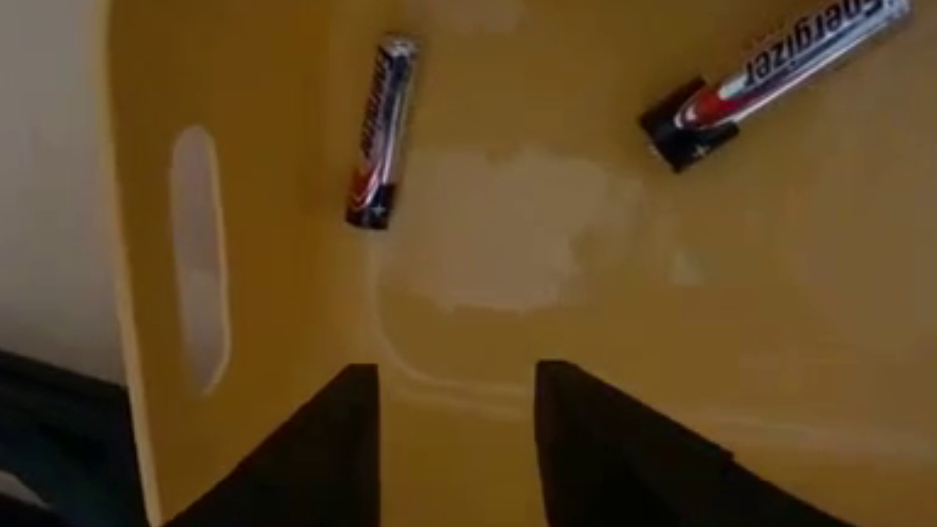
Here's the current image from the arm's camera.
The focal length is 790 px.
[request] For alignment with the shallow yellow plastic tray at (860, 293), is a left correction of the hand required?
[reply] No.
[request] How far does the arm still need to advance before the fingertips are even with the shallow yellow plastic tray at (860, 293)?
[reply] It's 0.060 m.
